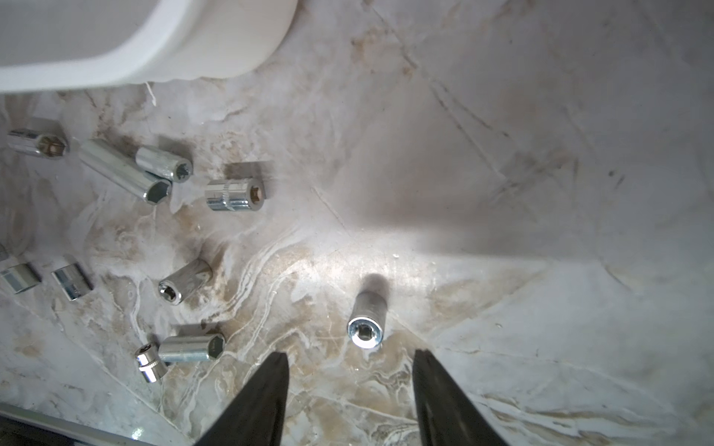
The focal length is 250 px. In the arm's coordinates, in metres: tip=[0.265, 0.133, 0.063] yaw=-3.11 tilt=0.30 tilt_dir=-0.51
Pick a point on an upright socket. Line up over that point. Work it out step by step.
Upright socket: pixel (365, 320)
Spot straight below the gripper: (375, 291)
Gap right in the image: about -0.002 m
Gap up in the image: about -0.008 m
Image right, in the arm's axes = (cos(yaw), sin(yaw)) = (cos(-3.11), sin(-3.11)) = (-1.000, -0.032)
Image up, in the arm's axes = (-sin(yaw), cos(yaw)) = (0.032, -1.000)
Move = gap right * image right + gap up * image up = -0.002 * (-1.000, -0.032) + (-0.008) * (0.032, -1.000) = (0.002, 0.008) m
Goal = tip + move = (0.265, 0.133) + (0.002, 0.008) = (0.267, 0.141) m
Length of the move = sqrt(0.002^2 + 0.008^2) = 0.008 m
Lined up before the move (within 0.02 m)? 0.008 < 0.02, so yes
